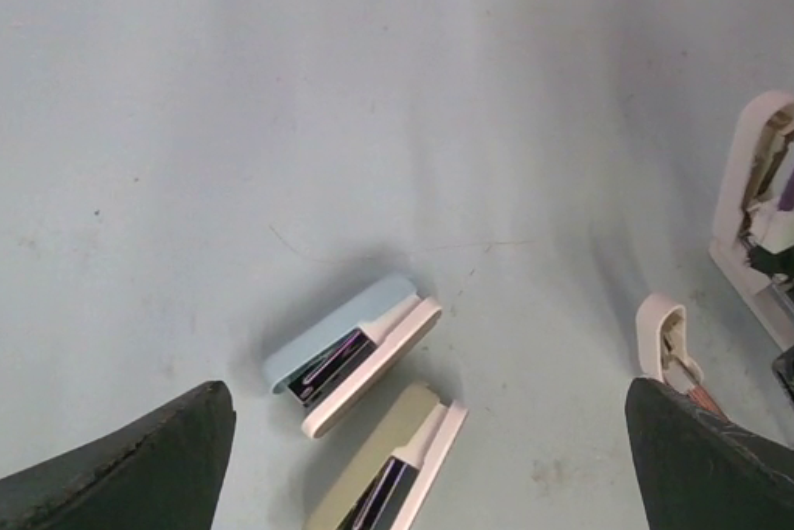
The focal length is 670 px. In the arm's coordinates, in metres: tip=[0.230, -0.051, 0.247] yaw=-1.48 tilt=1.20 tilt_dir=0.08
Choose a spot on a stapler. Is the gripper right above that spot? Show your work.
Stapler: at (395, 462)
Going straight down, the gripper lands at: (419, 473)
Error right in the picture ≈ -0.014 m
Error up in the picture ≈ 0.005 m
Picture right, in the arm's axes = (cos(yaw), sin(yaw)) = (cos(-1.48), sin(-1.48)) = (0.091, -0.996)
Picture up, in the arm's axes = (-sin(yaw), cos(yaw)) = (0.996, 0.091)
Move = error right × picture right + error up × picture up = -0.014 × (0.091, -0.996) + 0.005 × (0.996, 0.091) = (0.004, 0.014) m
Goal = tip + move = (0.230, -0.051) + (0.004, 0.014) = (0.234, -0.037) m
Length of the move = √(0.004² + 0.014²) = 0.015 m
Lined up (within 0.02 m)? 0.015 < 0.02, so yes
